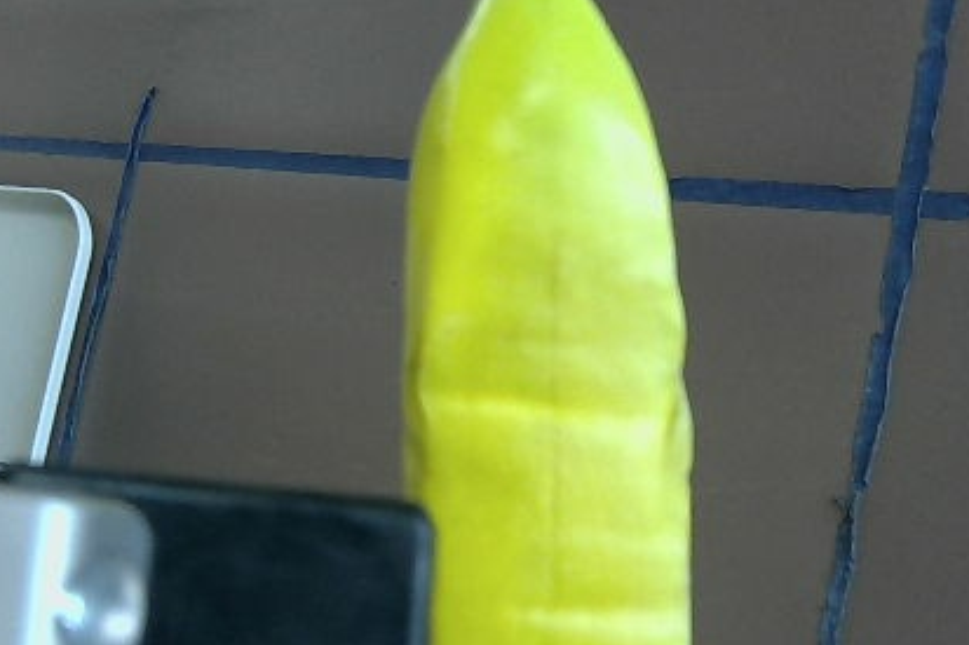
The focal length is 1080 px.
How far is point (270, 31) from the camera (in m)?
0.56
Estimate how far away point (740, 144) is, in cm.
42.3
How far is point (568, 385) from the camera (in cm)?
12.1
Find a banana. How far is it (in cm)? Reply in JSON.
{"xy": [550, 430], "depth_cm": 12.1}
